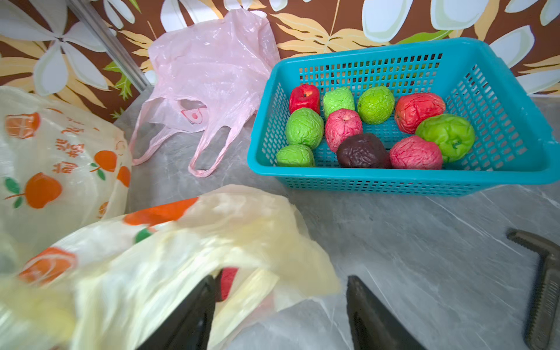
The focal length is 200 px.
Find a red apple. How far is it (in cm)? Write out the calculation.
Location: (306, 96)
Opposite edges: (289, 98), (319, 99)
Span in pixels = √((319 − 289)² + (99 − 98)²) = 30 px
Physical span ≈ 5.8 cm
Distance = focal length × physical span ÷ span in pixels = 200 × 5.8 ÷ 30 = 38.7 cm
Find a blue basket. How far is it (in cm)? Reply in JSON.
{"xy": [456, 68], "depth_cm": 34.0}
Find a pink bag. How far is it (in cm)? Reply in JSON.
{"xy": [214, 60], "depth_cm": 42.0}
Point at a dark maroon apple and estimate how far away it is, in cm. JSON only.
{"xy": [360, 152], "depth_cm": 29.7}
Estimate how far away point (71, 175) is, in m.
0.344
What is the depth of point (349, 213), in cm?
32.1
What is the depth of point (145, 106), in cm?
49.2
